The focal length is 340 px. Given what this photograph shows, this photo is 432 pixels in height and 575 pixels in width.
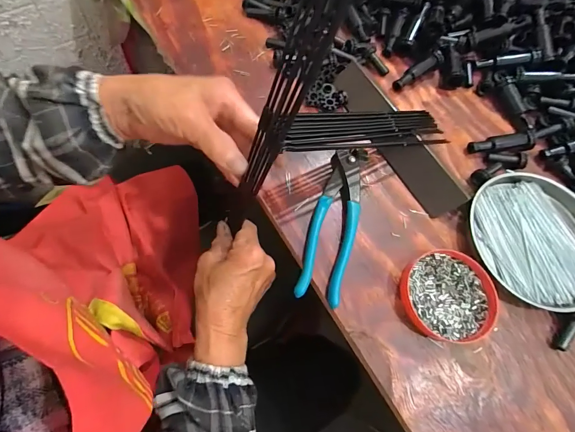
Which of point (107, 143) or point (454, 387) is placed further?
point (454, 387)

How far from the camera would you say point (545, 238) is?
37.5cm

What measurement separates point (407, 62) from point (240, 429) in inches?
17.15

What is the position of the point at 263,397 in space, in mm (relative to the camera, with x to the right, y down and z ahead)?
(-42, 280, 539)

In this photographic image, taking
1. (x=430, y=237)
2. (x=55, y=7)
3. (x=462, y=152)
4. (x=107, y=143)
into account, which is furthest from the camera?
(x=55, y=7)

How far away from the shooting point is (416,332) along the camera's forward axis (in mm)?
325

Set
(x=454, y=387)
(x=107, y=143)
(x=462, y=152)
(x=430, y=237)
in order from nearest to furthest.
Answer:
1. (x=107, y=143)
2. (x=454, y=387)
3. (x=430, y=237)
4. (x=462, y=152)

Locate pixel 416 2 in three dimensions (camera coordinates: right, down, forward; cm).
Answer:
(15.6, -26.5, 42.8)

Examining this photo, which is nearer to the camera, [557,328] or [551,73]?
[557,328]

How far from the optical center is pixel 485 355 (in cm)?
33.0

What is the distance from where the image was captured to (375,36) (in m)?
0.440

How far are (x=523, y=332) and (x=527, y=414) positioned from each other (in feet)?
0.221

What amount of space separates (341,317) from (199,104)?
8.80 inches

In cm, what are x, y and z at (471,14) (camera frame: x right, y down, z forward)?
(23.5, -26.1, 45.6)

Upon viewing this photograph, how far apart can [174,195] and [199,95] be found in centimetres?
33.4

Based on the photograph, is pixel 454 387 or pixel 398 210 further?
pixel 398 210

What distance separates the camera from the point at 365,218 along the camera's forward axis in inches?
14.03

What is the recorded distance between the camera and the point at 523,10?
0.446 m

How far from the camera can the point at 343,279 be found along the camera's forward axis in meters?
0.331

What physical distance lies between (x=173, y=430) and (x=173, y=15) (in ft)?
1.488

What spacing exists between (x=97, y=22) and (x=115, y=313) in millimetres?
660

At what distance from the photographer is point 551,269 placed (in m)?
0.363

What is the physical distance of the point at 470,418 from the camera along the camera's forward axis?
0.313 metres
